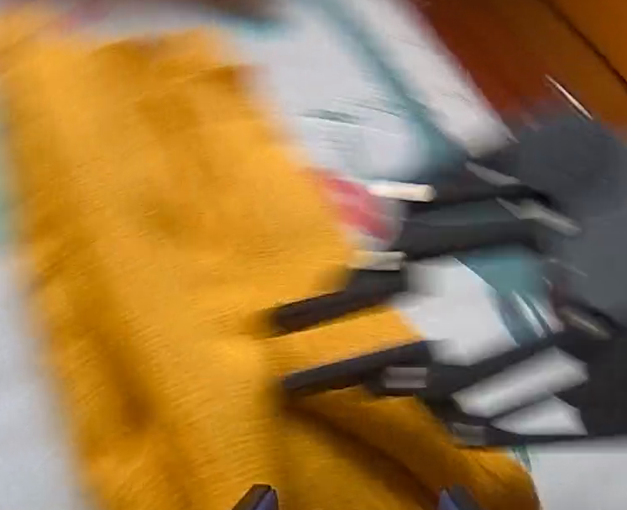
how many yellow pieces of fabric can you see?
just one
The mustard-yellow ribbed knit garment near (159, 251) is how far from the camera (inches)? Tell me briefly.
11.0 inches.
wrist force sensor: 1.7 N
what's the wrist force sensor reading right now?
the wrist force sensor reads 1.7 N.
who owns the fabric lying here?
can't tell from the photo
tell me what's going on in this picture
a mustard-yellow piece of fabric is lying on a white patterned surface, and a black and grey mechanical gripper is reaching over it from the right. there's something reddish-brown in the top right corner, and the whole shot is pretty blurry.
